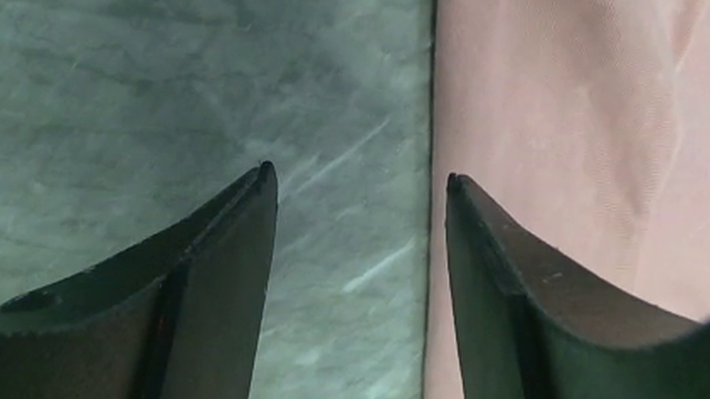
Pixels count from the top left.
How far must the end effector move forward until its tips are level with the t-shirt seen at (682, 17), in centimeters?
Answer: 6.7
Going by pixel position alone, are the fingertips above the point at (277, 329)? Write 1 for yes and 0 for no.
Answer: 1
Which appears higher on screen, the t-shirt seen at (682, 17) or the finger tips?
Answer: the t-shirt seen at (682, 17)
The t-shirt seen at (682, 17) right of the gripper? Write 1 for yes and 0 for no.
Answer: 1
